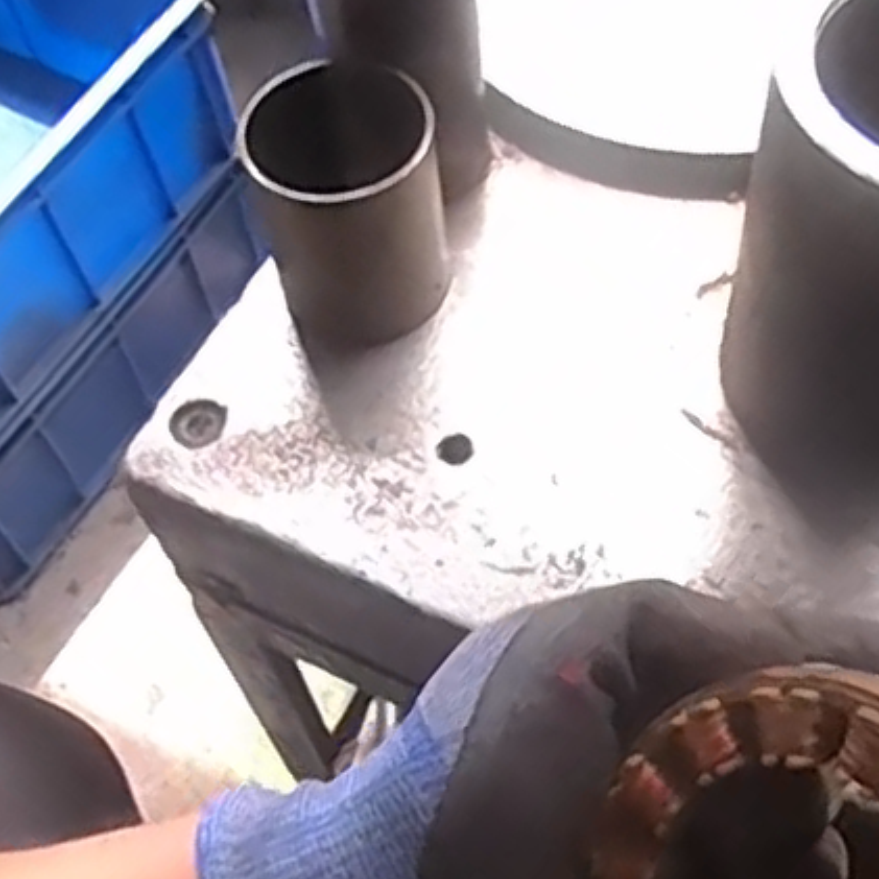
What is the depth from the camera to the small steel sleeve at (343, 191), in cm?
47.4
